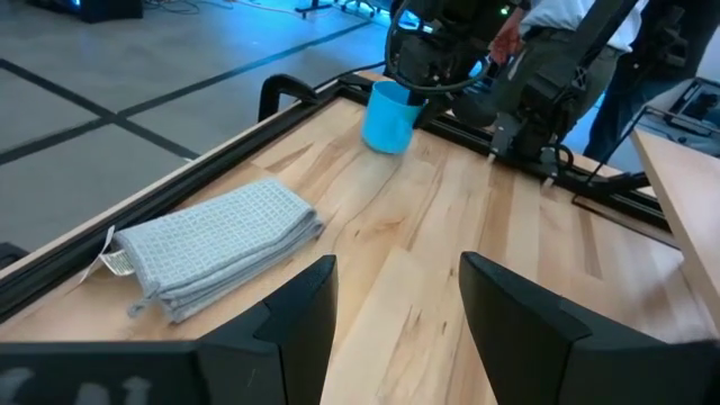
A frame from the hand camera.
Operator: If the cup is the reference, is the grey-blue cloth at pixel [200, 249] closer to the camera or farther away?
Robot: Closer.
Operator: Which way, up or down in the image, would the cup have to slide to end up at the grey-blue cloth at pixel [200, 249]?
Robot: Down.
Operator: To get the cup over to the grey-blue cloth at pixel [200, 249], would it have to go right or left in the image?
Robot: Left.
